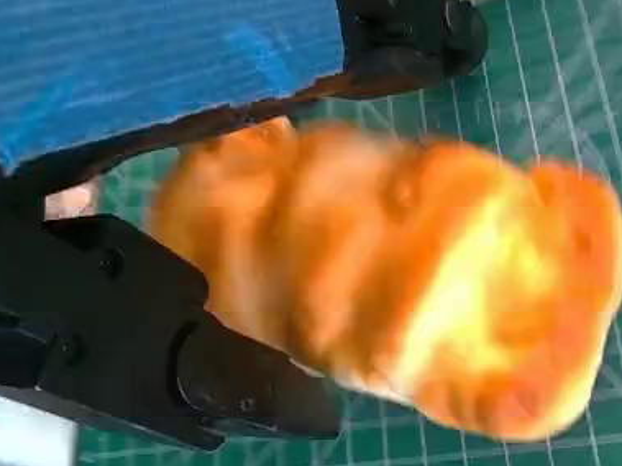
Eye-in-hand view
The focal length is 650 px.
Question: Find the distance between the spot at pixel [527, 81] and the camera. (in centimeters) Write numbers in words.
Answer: Seventeen centimetres.

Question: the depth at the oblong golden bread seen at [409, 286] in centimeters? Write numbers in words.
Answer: Twelve centimetres.

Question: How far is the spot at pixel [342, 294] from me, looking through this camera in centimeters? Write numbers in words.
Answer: Thirteen centimetres.

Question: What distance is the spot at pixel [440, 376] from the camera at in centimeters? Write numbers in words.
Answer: Twelve centimetres.

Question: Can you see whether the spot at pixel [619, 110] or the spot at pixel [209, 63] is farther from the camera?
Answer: The spot at pixel [619, 110].

